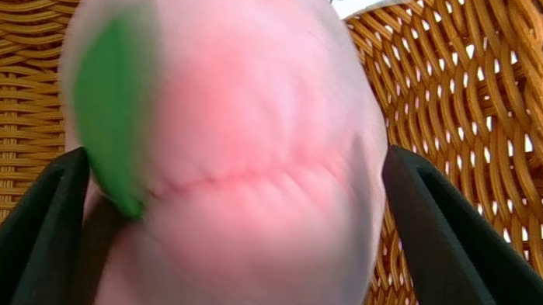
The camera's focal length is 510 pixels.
Q1. Is the pink peach located at column 234, row 212 out past 200 mm from the camera?
(A) Yes
(B) No
A1. B

Q2. Find the real distance, not the image one, between the pink peach located at column 234, row 212 and pixel column 143, row 190.
(A) 22 mm
(B) 33 mm
A2. A

Q3. Which of the two, the plush peach located at column 226, row 167 or pixel column 34, row 282, is further from the camera?
(A) the plush peach located at column 226, row 167
(B) pixel column 34, row 282
A3. A

Q4. What's the range from the camera to pixel column 143, row 190?
(A) 17 mm
(B) 115 mm
(C) 32 mm
(D) 61 mm
A4. B

